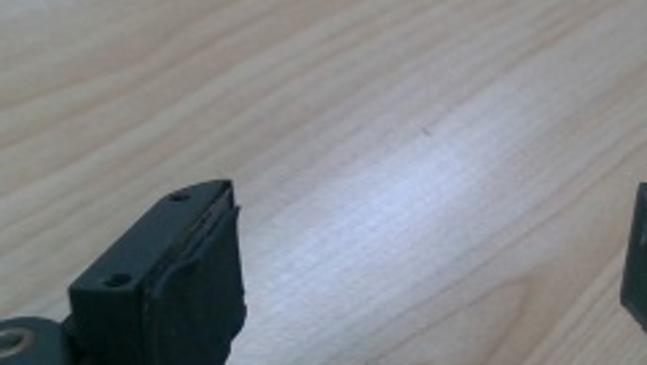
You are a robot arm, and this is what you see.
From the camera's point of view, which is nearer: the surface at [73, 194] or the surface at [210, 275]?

the surface at [210, 275]

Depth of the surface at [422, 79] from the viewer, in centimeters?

Roughly 19.1cm.

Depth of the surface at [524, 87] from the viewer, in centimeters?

Approximately 19.3cm.

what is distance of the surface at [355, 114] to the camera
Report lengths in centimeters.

18.1cm.

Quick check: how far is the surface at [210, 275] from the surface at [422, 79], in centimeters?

Somewhere around 12.1cm.

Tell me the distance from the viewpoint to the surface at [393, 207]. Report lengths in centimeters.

16.4cm from the camera.

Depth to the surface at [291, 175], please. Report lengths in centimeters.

Looks like 16.7cm.

